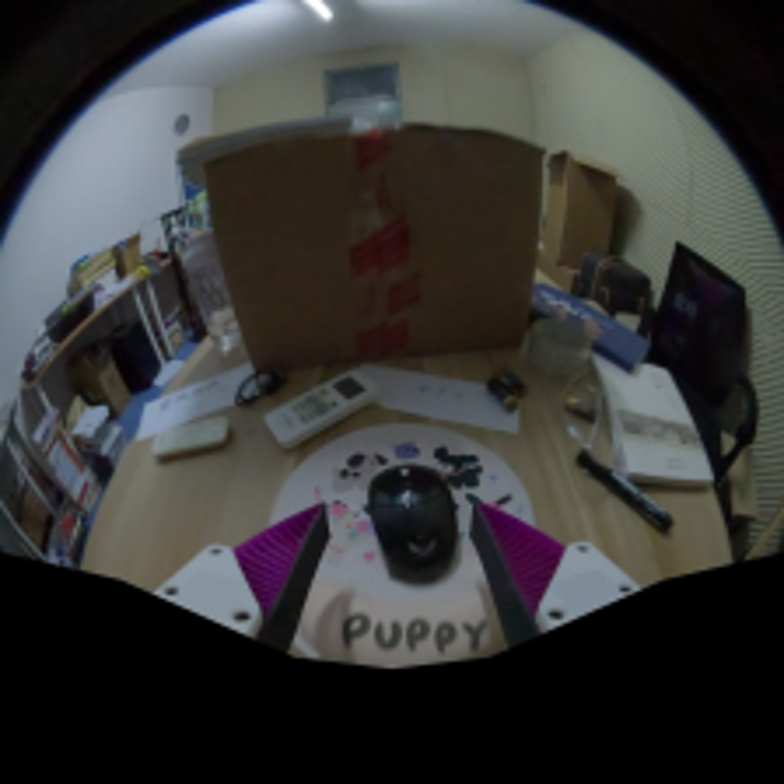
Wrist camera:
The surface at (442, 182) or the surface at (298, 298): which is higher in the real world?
the surface at (442, 182)
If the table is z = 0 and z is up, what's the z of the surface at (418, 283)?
116 millimetres
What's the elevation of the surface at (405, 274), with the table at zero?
129 millimetres
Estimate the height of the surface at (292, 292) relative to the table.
123 millimetres
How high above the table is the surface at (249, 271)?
162 millimetres
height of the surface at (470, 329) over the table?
42 millimetres
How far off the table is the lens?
241 millimetres
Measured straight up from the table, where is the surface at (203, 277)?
150 millimetres
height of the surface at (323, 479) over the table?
0 millimetres
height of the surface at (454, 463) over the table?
0 millimetres
